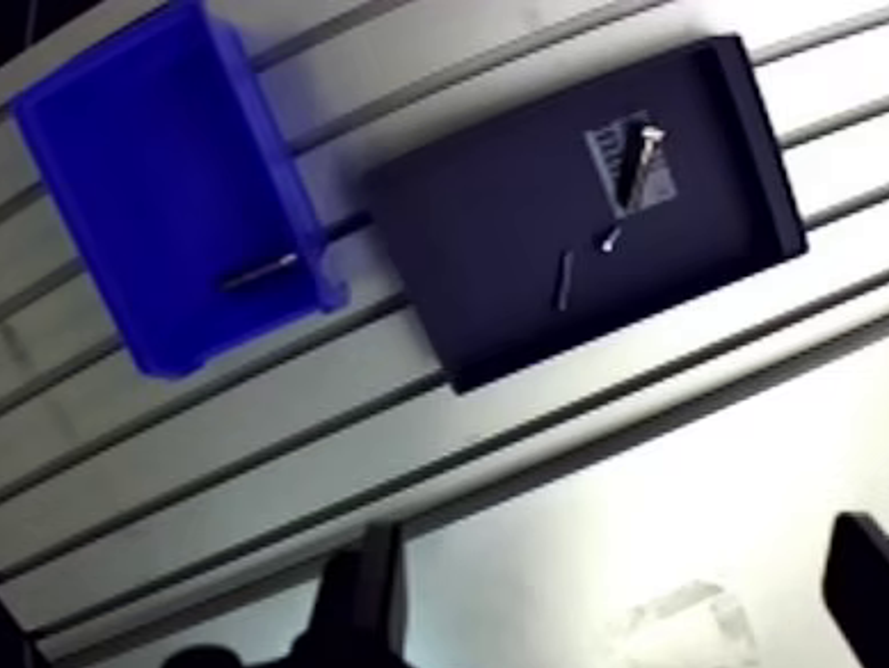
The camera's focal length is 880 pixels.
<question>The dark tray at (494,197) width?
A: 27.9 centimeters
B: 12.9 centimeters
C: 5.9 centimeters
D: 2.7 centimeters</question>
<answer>B: 12.9 centimeters</answer>
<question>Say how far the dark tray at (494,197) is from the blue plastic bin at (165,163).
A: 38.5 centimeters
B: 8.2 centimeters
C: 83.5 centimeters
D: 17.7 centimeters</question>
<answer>D: 17.7 centimeters</answer>
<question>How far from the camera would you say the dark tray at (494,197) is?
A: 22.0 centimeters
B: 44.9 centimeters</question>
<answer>B: 44.9 centimeters</answer>
